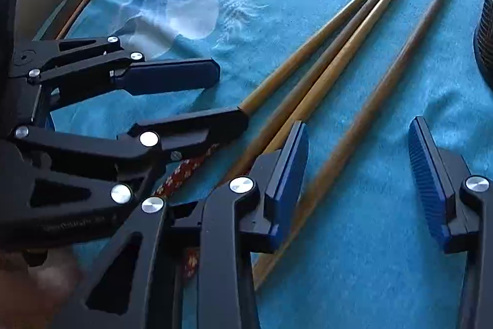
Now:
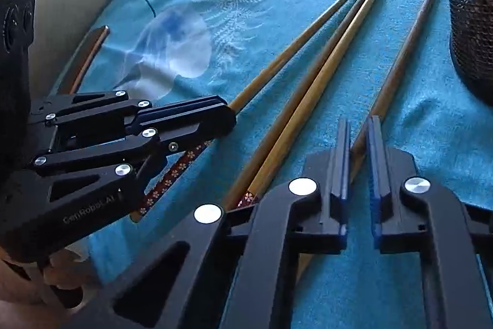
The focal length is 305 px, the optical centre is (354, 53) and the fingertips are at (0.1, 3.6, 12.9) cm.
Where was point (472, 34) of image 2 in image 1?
out of view
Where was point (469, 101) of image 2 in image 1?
[491, 99]
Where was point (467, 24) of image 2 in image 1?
out of view
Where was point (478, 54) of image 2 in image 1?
out of view
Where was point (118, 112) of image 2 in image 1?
[107, 65]
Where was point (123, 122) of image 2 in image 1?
[110, 73]
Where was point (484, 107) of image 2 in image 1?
out of view
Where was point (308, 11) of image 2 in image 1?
out of view
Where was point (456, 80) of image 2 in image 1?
[478, 76]
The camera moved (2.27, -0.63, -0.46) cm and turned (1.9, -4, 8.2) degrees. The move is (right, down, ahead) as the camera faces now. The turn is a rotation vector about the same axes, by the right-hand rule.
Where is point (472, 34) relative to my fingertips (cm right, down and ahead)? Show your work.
Same point in image 1: out of view, so can't triangulate
Depth by eye ≈ 11.5 cm
Right of the camera ≈ 4.7 cm
Down from the camera ≈ -0.8 cm
From the fingertips = (right, down, depth) - fingertips = (4.7, -0.8, 11.5) - (0.1, 3.6, 12.9) = (4.6, -4.4, -1.4) cm
Is that point where the fingertips would close? no
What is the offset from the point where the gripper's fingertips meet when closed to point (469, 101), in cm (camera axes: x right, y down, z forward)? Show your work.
Same point in image 1: (491, 99)
Lens distortion: too large to triangulate
Depth by eye ≈ 12.9 cm
Right of the camera ≈ 5.2 cm
Down from the camera ≈ 2.2 cm
From the fingertips = (right, down, depth) - fingertips = (5.2, 2.2, 12.9) - (0.1, 3.6, 12.9) = (5.1, -1.4, 0.0) cm
Is that point where the fingertips would close? no
